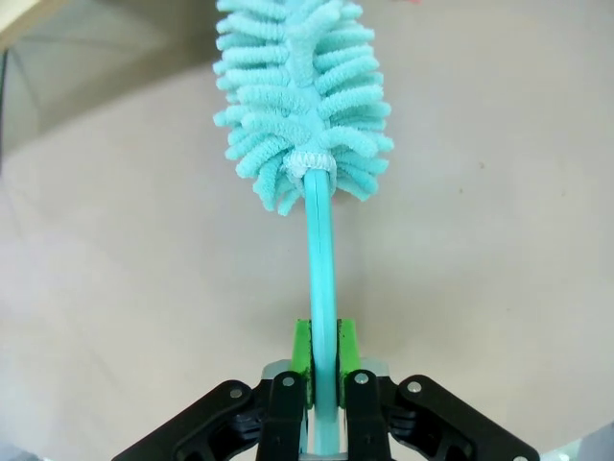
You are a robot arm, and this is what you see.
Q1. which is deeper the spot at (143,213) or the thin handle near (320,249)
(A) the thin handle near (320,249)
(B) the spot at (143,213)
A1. B

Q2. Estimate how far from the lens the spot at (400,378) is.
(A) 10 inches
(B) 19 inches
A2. A

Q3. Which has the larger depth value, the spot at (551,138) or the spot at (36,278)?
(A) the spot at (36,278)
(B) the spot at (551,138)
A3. A

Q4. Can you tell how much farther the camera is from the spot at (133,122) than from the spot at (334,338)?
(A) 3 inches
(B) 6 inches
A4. B

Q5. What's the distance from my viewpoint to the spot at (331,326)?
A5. 5 inches

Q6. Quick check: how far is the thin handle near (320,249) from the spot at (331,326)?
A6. 1 inch

